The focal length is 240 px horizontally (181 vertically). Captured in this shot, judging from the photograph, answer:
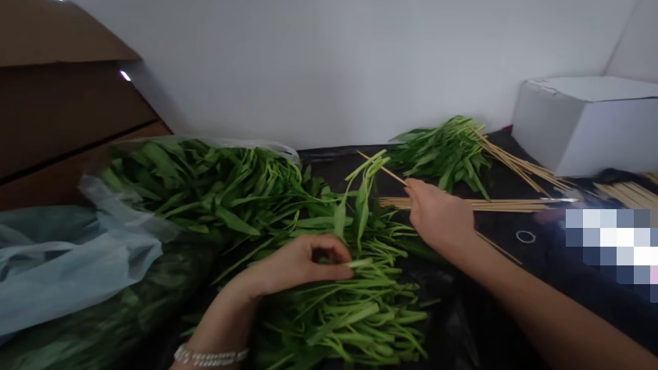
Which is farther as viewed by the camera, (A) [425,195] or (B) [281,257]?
(B) [281,257]

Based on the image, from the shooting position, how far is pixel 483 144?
50.6 centimetres

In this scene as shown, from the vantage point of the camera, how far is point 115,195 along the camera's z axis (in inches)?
15.90

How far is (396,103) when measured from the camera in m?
0.675

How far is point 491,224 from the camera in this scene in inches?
14.70

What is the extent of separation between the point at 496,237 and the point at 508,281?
0.459ft

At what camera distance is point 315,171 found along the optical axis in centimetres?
66.3

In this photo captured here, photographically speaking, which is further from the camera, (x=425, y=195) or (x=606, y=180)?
(x=606, y=180)

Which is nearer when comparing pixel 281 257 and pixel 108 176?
pixel 281 257

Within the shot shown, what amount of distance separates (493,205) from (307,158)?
0.499 meters

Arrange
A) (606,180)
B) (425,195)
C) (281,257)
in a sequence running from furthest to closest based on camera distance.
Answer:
(606,180), (281,257), (425,195)

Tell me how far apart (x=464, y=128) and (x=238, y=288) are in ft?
1.844

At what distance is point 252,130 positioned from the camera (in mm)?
807

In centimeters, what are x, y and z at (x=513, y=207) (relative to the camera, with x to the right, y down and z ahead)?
(32.4, 5.6, 39.1)

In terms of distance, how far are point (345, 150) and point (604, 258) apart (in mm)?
600

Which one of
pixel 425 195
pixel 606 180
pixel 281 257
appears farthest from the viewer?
pixel 606 180

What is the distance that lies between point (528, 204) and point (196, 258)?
545mm

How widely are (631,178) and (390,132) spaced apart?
1.742 feet

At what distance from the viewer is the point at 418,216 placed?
0.301 meters

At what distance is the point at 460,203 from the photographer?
282 millimetres

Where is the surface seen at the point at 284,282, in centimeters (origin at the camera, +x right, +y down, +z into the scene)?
(-4.3, 13.6, 31.0)

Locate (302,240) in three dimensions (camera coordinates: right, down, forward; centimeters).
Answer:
(-2.9, 9.0, 34.4)

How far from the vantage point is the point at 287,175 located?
1.914ft
